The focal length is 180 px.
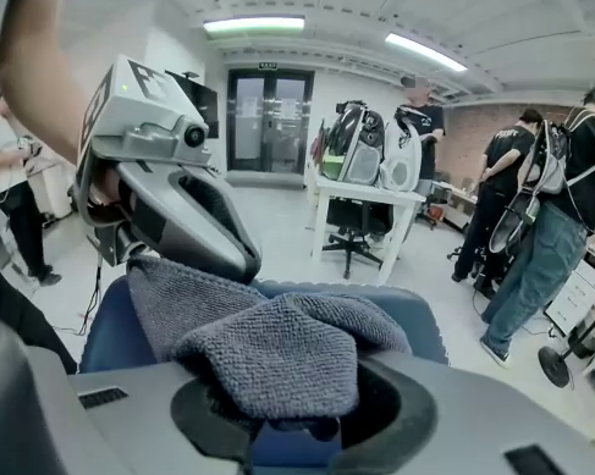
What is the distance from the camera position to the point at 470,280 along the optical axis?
5.076 ft

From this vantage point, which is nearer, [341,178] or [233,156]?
[341,178]

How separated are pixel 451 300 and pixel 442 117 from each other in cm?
162.3

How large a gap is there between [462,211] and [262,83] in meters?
5.09

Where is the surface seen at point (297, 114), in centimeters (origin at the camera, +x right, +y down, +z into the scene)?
(-1.7, -284.6, 387.8)

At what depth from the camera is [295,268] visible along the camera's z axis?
1645 mm

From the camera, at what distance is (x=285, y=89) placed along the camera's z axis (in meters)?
3.65

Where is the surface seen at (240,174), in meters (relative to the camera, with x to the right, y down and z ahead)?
(-1.434, -1.594, 4.451)

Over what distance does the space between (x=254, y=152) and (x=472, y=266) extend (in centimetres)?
463.2

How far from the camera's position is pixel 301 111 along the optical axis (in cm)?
384.7

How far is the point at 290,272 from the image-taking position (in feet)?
5.20

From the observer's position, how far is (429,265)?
179.5 centimetres

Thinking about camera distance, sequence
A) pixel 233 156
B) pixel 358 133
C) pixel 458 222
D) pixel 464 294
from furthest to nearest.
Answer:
pixel 233 156 → pixel 458 222 → pixel 464 294 → pixel 358 133

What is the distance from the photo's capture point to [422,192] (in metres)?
1.54

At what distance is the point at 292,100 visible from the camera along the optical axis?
3.75m

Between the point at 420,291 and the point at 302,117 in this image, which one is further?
the point at 302,117

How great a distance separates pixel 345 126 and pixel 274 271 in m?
1.21

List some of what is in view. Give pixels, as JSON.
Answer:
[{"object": "cloth", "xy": [277, 349]}]
